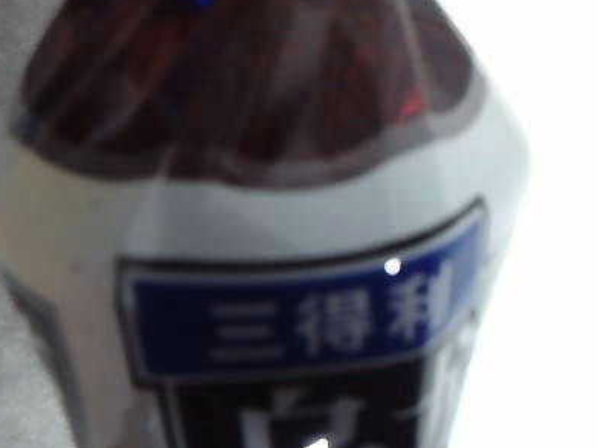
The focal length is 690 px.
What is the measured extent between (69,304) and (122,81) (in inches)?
5.35

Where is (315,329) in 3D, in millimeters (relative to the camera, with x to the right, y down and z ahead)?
(1, 10, 61)

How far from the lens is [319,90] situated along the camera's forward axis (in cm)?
25.9

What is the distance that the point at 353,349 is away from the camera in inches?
2.52

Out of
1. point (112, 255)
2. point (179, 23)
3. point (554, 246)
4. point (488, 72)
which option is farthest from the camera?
point (554, 246)

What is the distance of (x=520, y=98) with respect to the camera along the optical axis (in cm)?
60.3

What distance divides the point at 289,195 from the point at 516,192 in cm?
42.7

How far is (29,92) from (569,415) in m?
0.640

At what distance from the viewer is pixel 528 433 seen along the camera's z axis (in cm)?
75.0

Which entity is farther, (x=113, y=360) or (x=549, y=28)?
(x=549, y=28)

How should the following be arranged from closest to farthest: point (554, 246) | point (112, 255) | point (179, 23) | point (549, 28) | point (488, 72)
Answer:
point (112, 255) < point (179, 23) < point (549, 28) < point (488, 72) < point (554, 246)

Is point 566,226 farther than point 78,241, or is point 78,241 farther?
point 566,226

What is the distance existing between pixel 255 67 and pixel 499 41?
1.396 ft

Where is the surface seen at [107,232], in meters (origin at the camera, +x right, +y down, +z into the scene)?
(-0.017, 0.001, 0.062)

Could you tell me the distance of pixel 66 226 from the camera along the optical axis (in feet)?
0.408

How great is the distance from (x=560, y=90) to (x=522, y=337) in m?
0.253

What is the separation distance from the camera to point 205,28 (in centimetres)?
21.7

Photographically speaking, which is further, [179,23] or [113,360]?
[179,23]

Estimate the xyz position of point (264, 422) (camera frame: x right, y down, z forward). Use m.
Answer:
(-0.003, 0.019, 0.064)

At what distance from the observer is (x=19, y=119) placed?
0.274m

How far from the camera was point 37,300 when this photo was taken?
32.3 centimetres

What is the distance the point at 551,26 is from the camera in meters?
0.567
